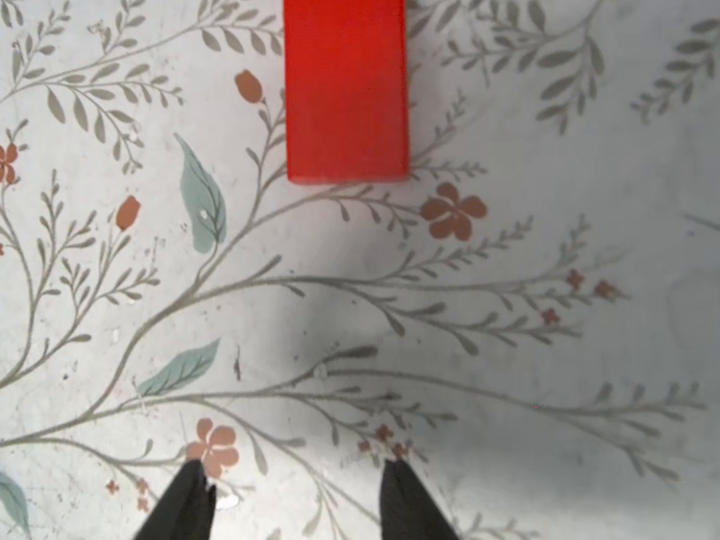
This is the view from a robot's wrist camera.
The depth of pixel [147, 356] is 12.9 centimetres.
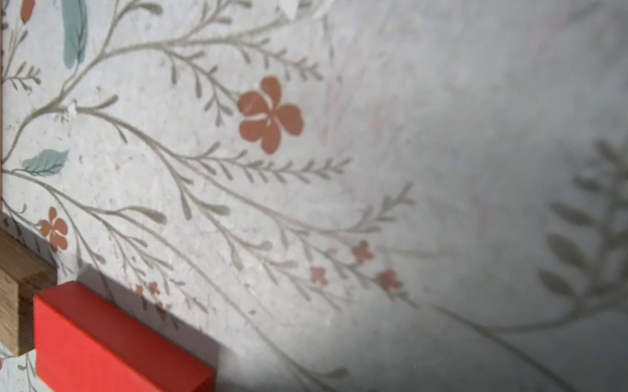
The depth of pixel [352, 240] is 7.5 centimetres.
